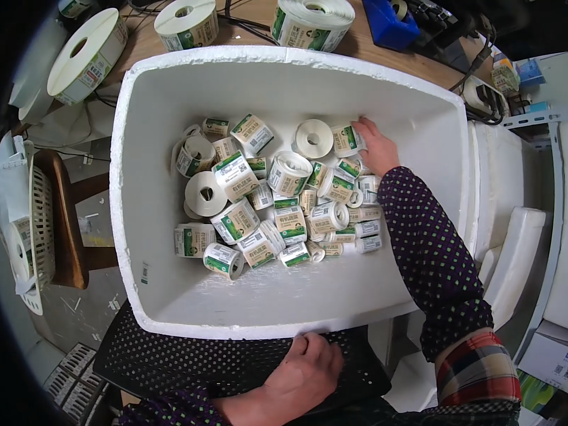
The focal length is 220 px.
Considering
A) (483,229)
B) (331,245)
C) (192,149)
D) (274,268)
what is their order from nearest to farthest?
(483,229), (192,149), (274,268), (331,245)

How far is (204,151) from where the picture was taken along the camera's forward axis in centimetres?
44.0

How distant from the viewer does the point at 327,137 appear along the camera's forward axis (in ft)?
1.563

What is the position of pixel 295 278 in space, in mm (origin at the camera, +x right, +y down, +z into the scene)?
(20, 133, 430)

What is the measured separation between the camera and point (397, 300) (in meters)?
0.308

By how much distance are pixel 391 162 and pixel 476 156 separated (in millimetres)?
197

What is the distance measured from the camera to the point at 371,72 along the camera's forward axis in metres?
0.242

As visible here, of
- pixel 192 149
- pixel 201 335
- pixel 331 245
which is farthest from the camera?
pixel 331 245

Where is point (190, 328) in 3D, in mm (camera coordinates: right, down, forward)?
(-140, 163, 262)

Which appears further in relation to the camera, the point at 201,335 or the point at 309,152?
the point at 309,152

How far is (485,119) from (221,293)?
61.3 centimetres

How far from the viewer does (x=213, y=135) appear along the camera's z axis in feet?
1.576

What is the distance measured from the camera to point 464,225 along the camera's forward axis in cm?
30.2

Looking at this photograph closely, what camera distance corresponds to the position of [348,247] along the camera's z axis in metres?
0.598

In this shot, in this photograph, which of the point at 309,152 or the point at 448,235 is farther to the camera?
the point at 309,152

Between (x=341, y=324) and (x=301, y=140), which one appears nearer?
(x=341, y=324)

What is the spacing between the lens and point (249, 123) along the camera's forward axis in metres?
0.431

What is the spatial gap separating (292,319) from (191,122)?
1.549ft

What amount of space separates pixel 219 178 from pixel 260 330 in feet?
0.893

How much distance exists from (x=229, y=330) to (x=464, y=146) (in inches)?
19.49

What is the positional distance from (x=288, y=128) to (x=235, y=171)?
0.198 m

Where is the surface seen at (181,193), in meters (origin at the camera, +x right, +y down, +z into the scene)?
(-0.231, -0.041, 0.447)

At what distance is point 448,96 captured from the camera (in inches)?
10.38
